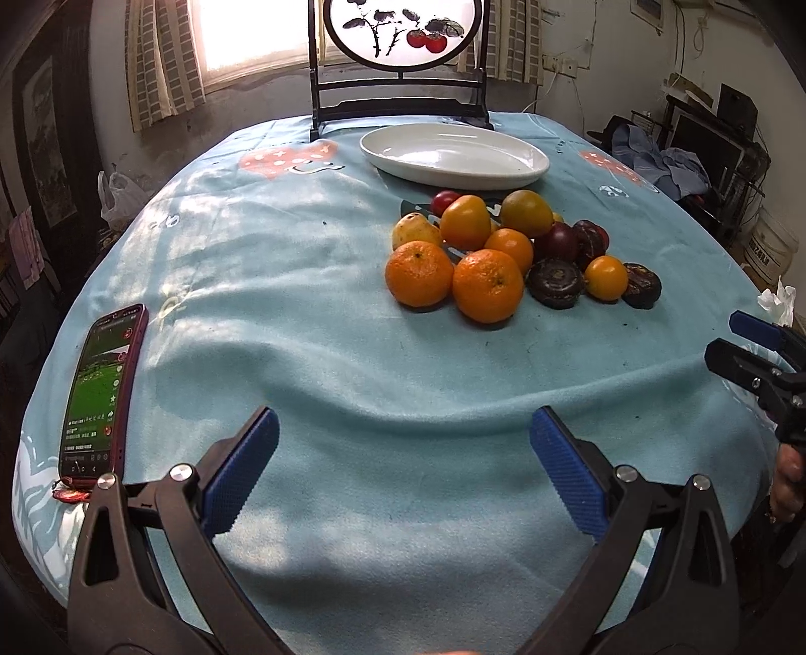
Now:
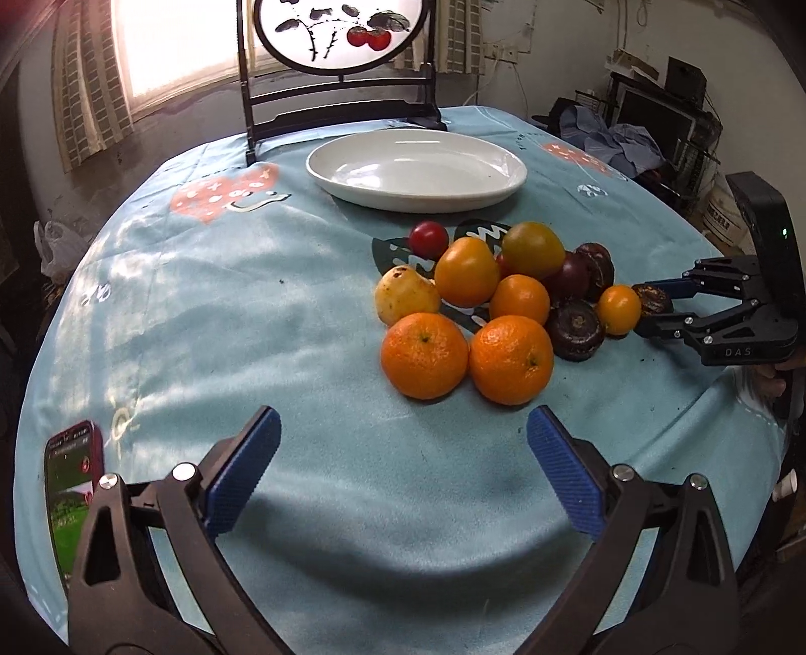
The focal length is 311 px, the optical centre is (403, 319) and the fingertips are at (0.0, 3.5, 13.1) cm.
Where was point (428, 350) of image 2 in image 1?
[418, 262]
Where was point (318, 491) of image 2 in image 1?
[312, 353]
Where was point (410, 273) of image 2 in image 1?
[421, 217]
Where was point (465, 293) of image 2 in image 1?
[461, 236]
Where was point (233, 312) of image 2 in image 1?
[281, 239]
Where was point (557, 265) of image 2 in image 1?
[546, 227]
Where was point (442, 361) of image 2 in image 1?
[429, 273]
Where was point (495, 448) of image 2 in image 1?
[462, 351]
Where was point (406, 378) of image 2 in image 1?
[400, 284]
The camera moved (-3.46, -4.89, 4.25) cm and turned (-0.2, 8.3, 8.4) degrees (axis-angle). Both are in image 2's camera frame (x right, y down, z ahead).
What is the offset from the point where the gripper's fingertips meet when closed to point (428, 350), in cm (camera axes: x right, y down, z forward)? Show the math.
Match in image 1: (418, 262)
Lens distortion: small
Corrected for the turn = (418, 262) rotated by (0.2, -8.3, -8.4) degrees = (364, 262)
Disparity in y = 262 - 350 = -88 px
Pixels from centre = 262 - 319 = -57 px
Depth = (focal length * move down - pixels from centre * move ahead) / disparity = (311 * (-4.89) - (-57) * 4.25) / (-88) = (-1520.79 - (-242.25)) / (-88) = -1278.54 / (-88) = 14.5 cm
Right of the camera = (x - centre x) * depth / focal length = (428 - 403) * 14.5 / 311 = 1.2 cm
Down from the camera = (y - centre y) * depth / focal length = (350 - 319) * 14.5 / 311 = 1.4 cm
Offset = (right, down, depth) - fingertips = (1.2, 1.4, 14.5) - (0.0, 3.5, 13.1) = (1.2, -2.1, 1.4) cm
Is that point where the fingertips would close? no
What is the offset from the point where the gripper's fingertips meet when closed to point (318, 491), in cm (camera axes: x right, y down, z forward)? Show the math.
Match in image 1: (312, 353)
Lens distortion: too large to triangulate
Depth by eye ≈ 11.9 cm
Right of the camera ≈ -3.8 cm
Down from the camera ≈ 7.6 cm
Offset = (right, down, depth) - fingertips = (-3.8, 7.6, 11.9) - (0.0, 3.5, 13.1) = (-3.8, 4.1, -1.2) cm
Is that point where the fingertips would close? no
